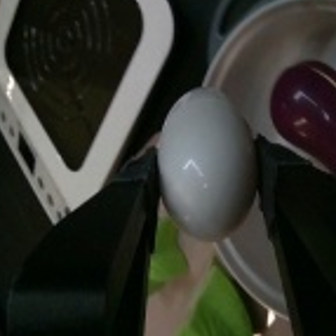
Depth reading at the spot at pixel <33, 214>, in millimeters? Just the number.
396
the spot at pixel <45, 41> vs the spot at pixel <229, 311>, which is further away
spot at pixel <45, 41>
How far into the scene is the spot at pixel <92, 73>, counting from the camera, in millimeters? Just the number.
285
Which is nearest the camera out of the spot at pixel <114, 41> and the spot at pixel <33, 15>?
spot at pixel <114, 41>
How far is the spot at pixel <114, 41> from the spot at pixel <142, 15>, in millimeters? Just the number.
30
